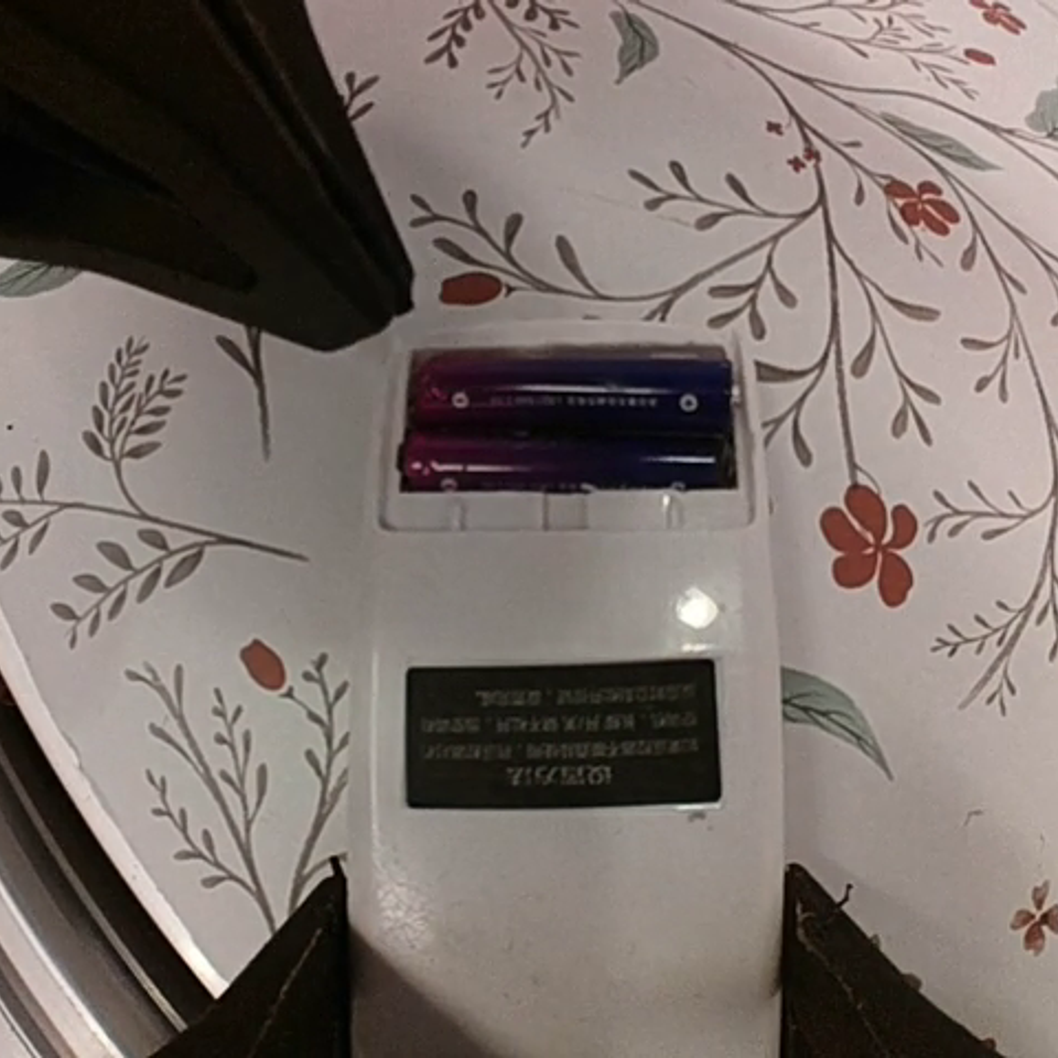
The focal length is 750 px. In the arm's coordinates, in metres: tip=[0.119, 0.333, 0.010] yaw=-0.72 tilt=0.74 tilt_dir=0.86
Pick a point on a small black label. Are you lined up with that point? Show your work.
Small black label: at (532, 737)
Where the gripper would land if it went straight down: (562, 909)
Offset right in the image ~ -0.003 m
Offset up in the image ~ 0.024 m
Image right, in the arm's axes = (cos(yaw), sin(yaw)) = (cos(-0.72), sin(-0.72)) = (0.752, -0.659)
Image up, in the arm's axes = (-sin(yaw), cos(yaw)) = (0.659, 0.752)
Move = offset right * image right + offset up * image up = -0.003 * (0.752, -0.659) + 0.024 * (0.659, 0.752) = (0.014, 0.020) m
Goal = tip + move = (0.119, 0.333) + (0.014, 0.020) = (0.133, 0.353) m
Distance to move = sqrt(0.014**2 + 0.020**2) = 0.024 m
Lined up (within 0.02 m)? 0.024 >= 0.02, so no
